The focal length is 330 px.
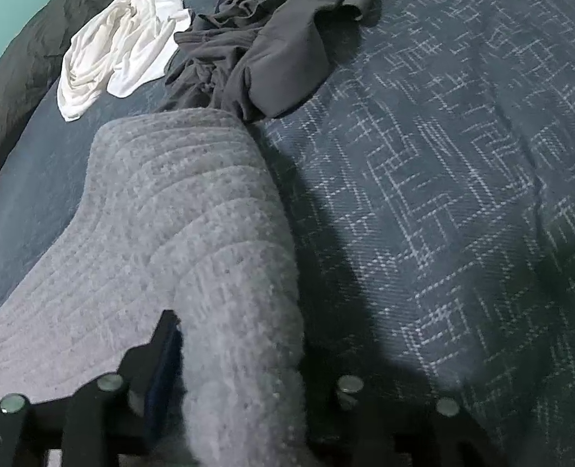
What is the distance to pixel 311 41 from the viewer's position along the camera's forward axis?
147mm

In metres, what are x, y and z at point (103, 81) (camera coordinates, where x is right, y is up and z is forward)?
(-0.240, 0.210, 0.367)

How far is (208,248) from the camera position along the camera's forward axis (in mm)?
106

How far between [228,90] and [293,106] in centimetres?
3.7

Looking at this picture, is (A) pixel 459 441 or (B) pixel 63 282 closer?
(A) pixel 459 441

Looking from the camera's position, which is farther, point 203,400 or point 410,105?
point 410,105

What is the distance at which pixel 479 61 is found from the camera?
4.88 inches

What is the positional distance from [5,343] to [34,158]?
1.370 feet

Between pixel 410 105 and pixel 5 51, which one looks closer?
pixel 410 105

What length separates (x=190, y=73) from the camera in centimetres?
21.8

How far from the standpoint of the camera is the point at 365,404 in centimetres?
7.5

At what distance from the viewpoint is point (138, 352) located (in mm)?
88

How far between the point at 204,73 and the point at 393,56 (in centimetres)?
11.7

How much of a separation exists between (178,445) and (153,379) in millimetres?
20

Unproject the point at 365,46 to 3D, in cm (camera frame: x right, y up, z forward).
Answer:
(4.7, 10.2, 16.1)

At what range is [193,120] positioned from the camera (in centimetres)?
14.5

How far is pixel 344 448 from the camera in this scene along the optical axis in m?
0.066

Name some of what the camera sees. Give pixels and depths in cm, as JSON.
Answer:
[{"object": "crumpled dark grey garment", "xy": [285, 26], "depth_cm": 15.0}, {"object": "white garment", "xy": [128, 37], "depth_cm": 33.6}, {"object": "bed", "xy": [501, 135], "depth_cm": 11.1}]
